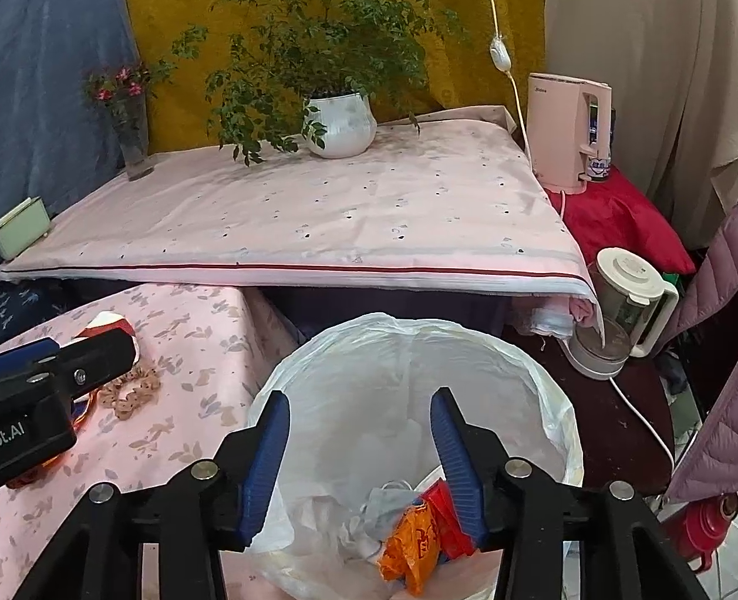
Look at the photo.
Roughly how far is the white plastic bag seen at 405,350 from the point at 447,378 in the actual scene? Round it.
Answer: 2 inches
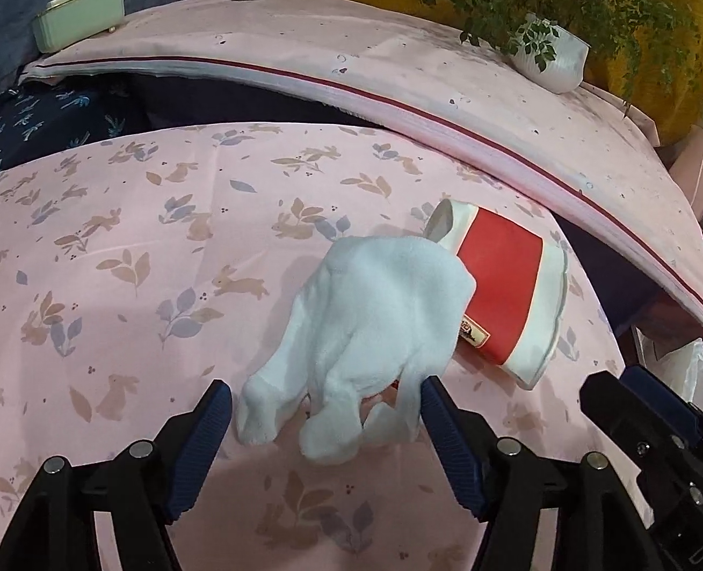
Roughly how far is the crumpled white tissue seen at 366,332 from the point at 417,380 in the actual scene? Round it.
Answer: 1 inch
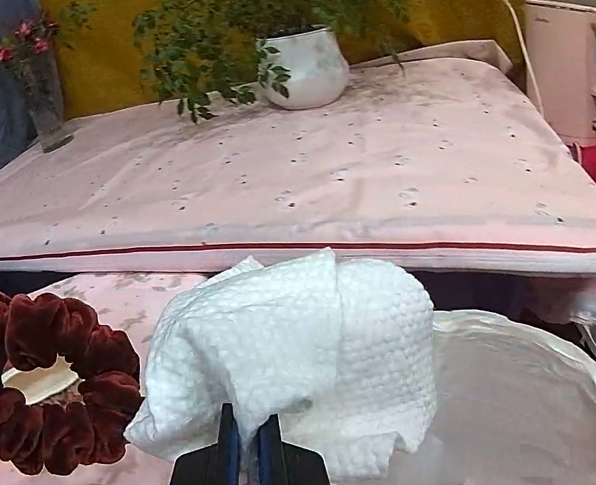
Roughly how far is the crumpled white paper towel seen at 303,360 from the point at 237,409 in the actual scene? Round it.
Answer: 1 inch
